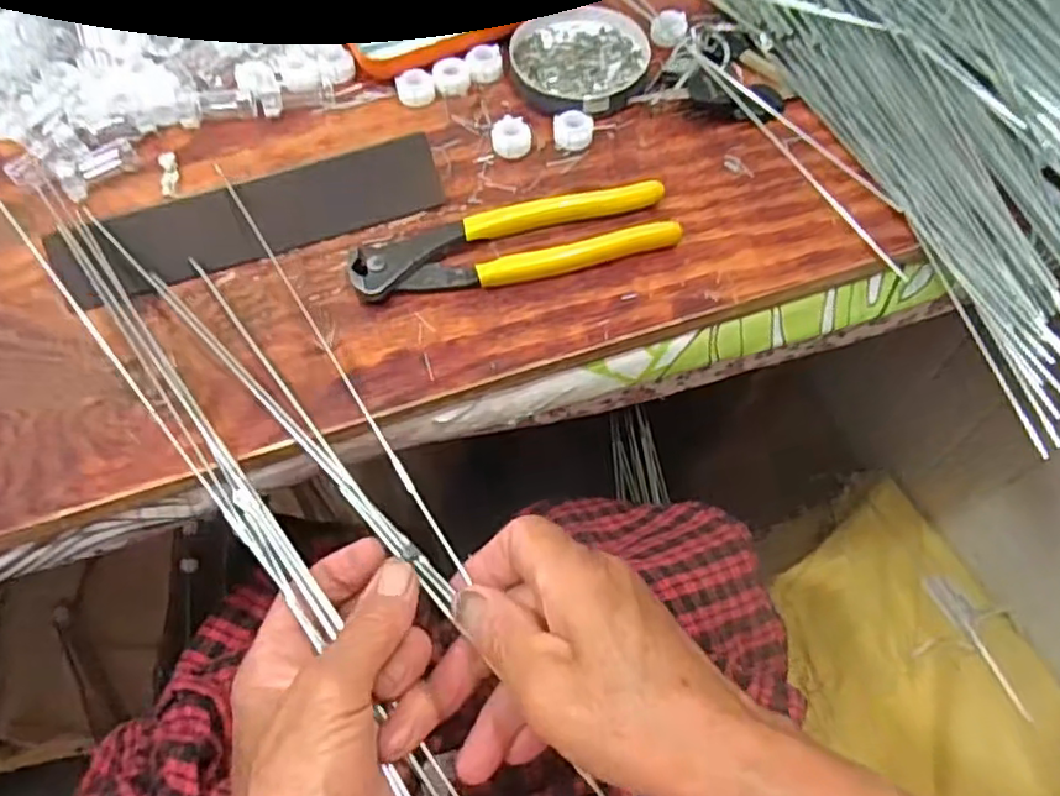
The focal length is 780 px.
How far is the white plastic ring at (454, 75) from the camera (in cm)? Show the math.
Edge pixels: (451, 57), (451, 97)
Physical size across the view ≈ 2.3 cm
Size in the image = 97 − 57 = 40 px
Distance = focal length × physical size / size in the image = 780 × 2.3 / 40 = 44.8 cm
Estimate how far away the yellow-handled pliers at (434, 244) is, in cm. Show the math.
Edge pixels: (351, 286), (677, 223)
Physical size across the view ≈ 16.8 cm
Size in the image = √((677 − 351)² + (286 − 223)²) = 332 px
Distance = focal length × physical size / size in the image = 780 × 16.8 / 332 = 39.5 cm
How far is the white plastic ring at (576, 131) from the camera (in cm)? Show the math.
Edge pixels: (573, 110), (573, 152)
Physical size across the view ≈ 2.4 cm
Size in the image = 152 − 110 = 42 px
Distance = focal length × physical size / size in the image = 780 × 2.4 / 42 = 44.6 cm
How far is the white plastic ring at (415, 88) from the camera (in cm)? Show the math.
Edge pixels: (395, 88), (435, 88)
Physical size across the view ≈ 2.4 cm
Size in the image = 435 − 395 = 40 px
Distance = focal length × physical size / size in the image = 780 × 2.4 / 40 = 46.8 cm
